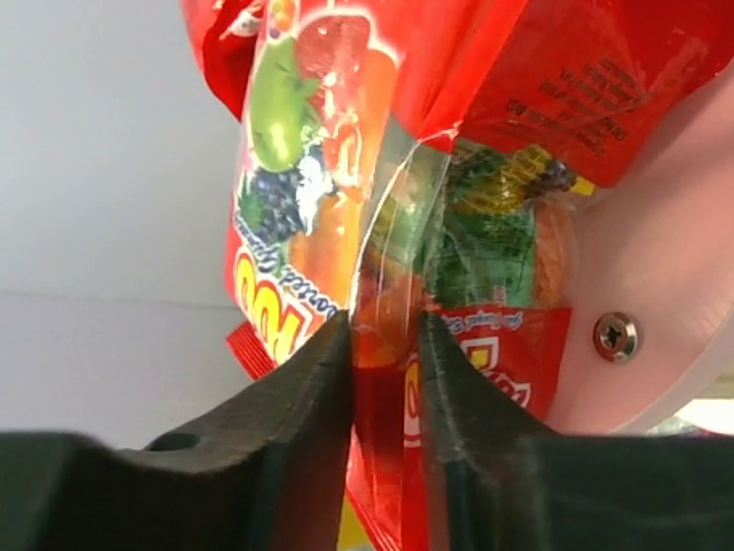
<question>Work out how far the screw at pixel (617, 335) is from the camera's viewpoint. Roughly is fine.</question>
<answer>Somewhere near 154 millimeters.</answer>
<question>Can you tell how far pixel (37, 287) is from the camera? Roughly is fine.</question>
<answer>About 893 millimeters from the camera.</answer>
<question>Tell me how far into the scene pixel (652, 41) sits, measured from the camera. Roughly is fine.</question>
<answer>That's 138 millimeters.</answer>
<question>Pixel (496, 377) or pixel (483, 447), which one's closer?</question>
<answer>Pixel (483, 447) is nearer.</answer>
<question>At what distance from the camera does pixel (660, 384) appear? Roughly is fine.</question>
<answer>I'd say 145 millimeters.</answer>
